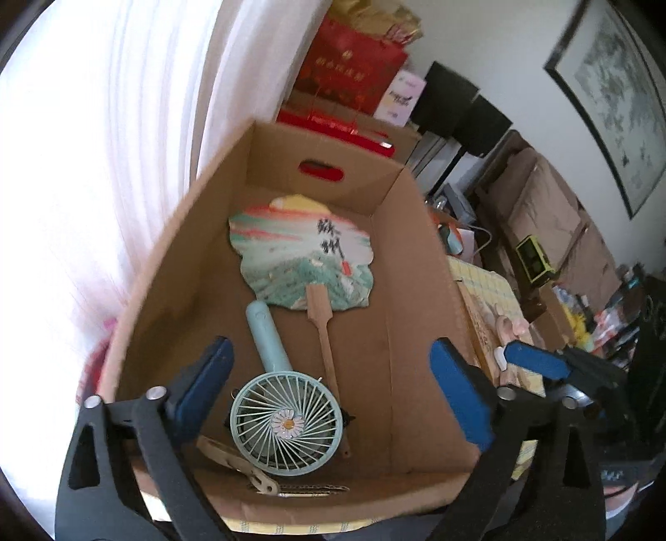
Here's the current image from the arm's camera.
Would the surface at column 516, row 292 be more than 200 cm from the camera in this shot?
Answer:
no
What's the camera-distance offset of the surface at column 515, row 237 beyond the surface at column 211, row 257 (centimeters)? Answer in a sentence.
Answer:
The surface at column 515, row 237 is 53 cm farther back.
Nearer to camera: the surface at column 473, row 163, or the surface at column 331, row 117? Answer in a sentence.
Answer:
That's the surface at column 331, row 117.
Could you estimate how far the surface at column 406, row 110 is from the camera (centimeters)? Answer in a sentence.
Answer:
It's 59 cm away.
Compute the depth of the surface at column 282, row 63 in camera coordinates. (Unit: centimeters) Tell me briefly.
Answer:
About 23 cm.
